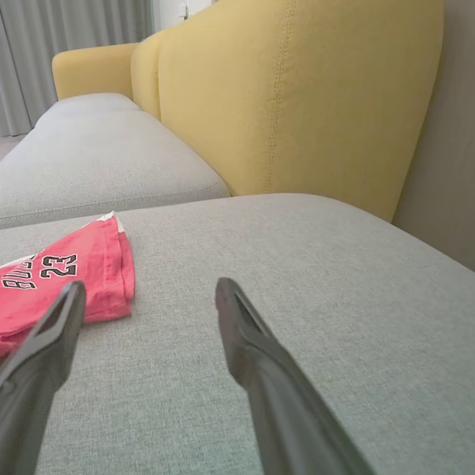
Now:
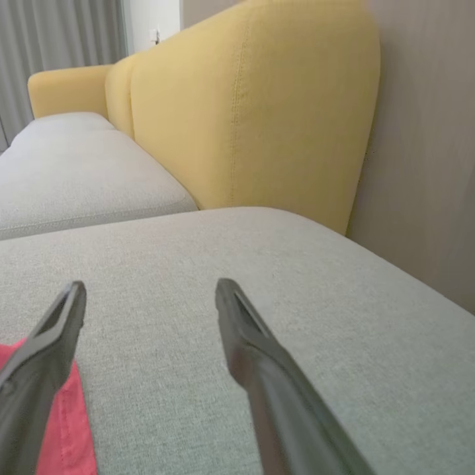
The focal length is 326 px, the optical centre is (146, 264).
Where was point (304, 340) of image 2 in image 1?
[370, 351]
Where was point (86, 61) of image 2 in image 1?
[111, 40]
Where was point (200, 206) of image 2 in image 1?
[232, 191]
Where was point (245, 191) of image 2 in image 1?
[283, 176]
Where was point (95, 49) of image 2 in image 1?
[121, 27]
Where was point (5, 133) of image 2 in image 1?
[29, 115]
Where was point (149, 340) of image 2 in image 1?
[188, 343]
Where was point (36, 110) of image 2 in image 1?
[60, 91]
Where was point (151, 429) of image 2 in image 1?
[195, 451]
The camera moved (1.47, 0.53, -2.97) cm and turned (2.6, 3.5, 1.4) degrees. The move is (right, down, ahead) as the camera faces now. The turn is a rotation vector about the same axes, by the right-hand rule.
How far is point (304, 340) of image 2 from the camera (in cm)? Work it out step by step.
In image 1: (370, 351)
Lens distortion: small
Without the rotation = (370, 351) rotated by (-2.6, -3.5, -1.4) degrees = (347, 358)
Parallax in x = 347 - 304 = 43 px
Pixels from centre = 347 - 146 = 201 px
Depth = (focal length * move right - pixels from centre * move ahead) / parallax = (326 * 1.47 - 201 * (-2.97)) / 43 = (479.22 - (-596.97)) / 43 = 1076.19 / 43 = 25.0 cm
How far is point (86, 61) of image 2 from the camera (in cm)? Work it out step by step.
In image 1: (111, 40)
Lens distortion: small
Without the rotation = (111, 40) rotated by (-2.6, -3.5, -1.4) degrees = (87, 60)
Parallax in x = 87 - 86 = 1 px, too small to triangulate
Depth by eye ~ 321.3 cm
